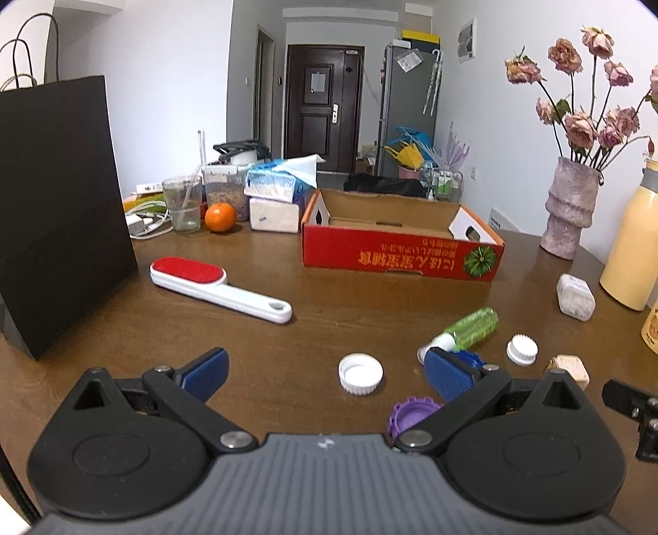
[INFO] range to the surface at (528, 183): 3.9 feet
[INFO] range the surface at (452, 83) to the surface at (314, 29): 9.4 feet
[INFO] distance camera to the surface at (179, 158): 8.7 feet
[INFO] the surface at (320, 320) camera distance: 1.2 feet
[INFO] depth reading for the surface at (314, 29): 12.0 feet
